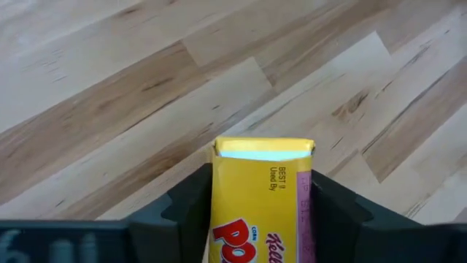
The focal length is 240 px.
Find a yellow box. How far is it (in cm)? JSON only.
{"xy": [260, 233], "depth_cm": 7.8}
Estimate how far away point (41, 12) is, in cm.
18.1
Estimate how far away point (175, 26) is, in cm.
20.6
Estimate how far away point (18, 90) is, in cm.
17.2
